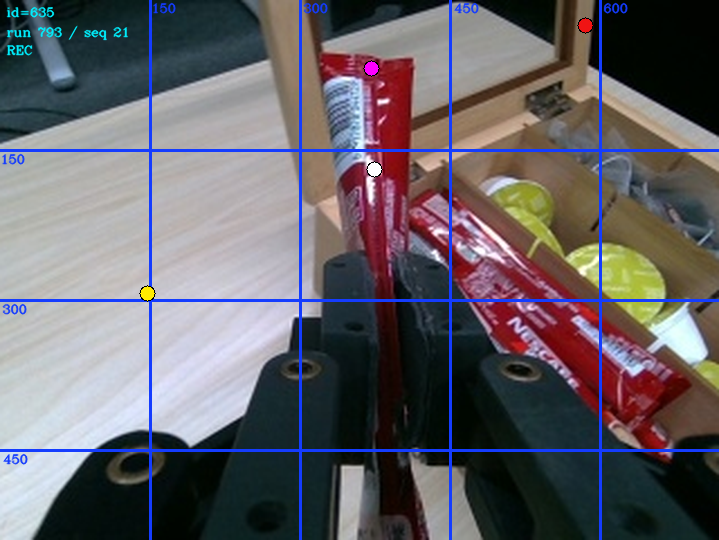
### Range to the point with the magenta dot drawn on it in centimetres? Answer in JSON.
{"answer_cm": 11.8}

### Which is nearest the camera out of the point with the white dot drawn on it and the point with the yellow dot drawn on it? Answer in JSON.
{"answer": "point with the white dot drawn on it"}

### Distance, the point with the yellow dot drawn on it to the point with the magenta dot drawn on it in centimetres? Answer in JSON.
{"answer_cm": 23.3}

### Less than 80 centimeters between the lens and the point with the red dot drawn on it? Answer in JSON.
{"answer": true}

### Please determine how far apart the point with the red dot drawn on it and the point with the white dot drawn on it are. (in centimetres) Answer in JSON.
{"answer_cm": 29.1}

